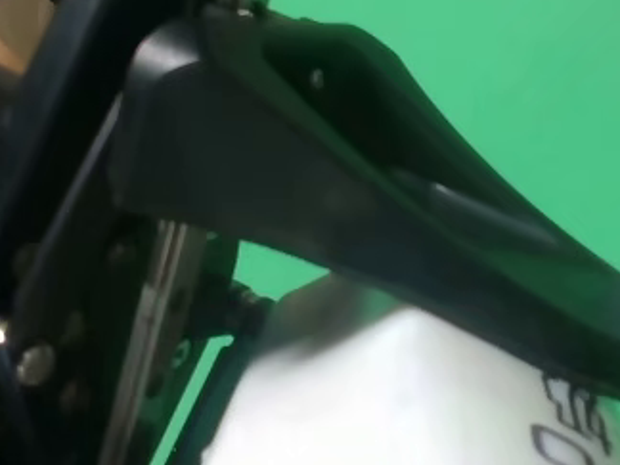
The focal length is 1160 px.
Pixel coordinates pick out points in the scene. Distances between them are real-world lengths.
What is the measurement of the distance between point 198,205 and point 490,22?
42.0 cm

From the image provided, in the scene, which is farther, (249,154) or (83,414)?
(83,414)

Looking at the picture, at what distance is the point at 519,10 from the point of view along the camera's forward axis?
1.776 feet

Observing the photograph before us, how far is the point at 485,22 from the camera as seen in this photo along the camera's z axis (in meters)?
0.552

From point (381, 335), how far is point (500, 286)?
16 millimetres

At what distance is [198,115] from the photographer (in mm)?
148

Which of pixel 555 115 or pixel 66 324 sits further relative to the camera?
pixel 555 115

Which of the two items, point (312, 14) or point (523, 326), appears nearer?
point (523, 326)

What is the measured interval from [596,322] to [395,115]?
51 mm

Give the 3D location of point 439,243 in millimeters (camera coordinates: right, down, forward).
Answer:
(16, 1, 147)

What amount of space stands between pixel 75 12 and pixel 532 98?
15.00 inches

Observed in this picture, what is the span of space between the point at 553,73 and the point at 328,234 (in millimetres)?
385

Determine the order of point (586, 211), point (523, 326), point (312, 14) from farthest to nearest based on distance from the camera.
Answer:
point (312, 14), point (586, 211), point (523, 326)

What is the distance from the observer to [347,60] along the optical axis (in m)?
0.180

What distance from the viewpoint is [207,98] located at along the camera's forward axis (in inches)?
5.80

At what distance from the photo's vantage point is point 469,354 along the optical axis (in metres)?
0.141

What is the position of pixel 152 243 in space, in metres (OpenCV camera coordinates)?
(-0.023, 0.002, 0.175)

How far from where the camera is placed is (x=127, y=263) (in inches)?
6.81

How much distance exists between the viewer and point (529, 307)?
0.144 meters

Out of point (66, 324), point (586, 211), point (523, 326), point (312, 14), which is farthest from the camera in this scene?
point (312, 14)

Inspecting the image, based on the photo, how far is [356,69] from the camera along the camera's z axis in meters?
0.181

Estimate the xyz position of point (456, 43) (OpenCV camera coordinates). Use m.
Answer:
(0.071, -0.092, 0.558)

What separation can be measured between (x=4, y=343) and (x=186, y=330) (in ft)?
0.117
